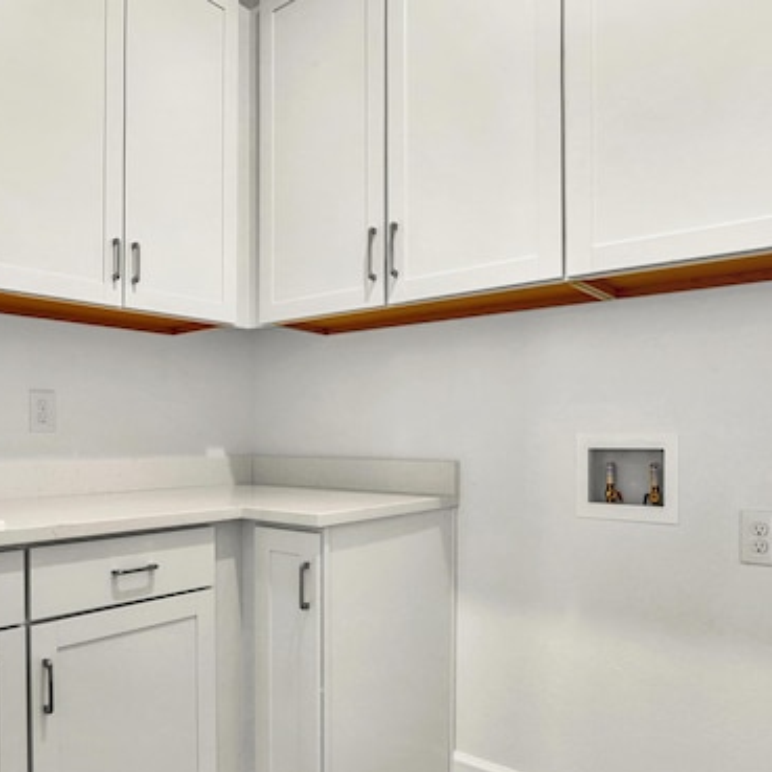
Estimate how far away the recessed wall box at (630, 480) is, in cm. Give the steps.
Endpoints: (577, 472), (677, 472)
True size ~ 25.6 cm
Apparent size = 677 - 577 = 100 px
Focal length ~ 700 px
Distance from the camera = focal length * true size / apparent size = 700 * 25.6 / 100 = 179.2 cm
